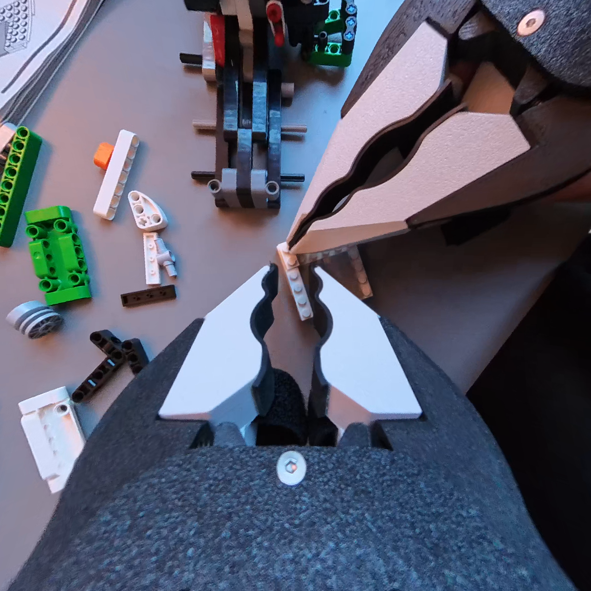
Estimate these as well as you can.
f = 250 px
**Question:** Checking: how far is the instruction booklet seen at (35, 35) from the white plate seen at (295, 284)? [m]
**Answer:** 0.216 m

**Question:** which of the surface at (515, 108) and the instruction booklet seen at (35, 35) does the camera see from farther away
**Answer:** The instruction booklet seen at (35, 35)

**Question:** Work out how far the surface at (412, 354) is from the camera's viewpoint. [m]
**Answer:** 0.081 m

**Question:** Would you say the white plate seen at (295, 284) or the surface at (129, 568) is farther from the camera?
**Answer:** The white plate seen at (295, 284)

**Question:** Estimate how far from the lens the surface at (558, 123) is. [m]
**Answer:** 0.074 m

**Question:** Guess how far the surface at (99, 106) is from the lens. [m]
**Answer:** 0.155 m

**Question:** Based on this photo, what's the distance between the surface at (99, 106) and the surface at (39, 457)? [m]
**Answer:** 0.213 m

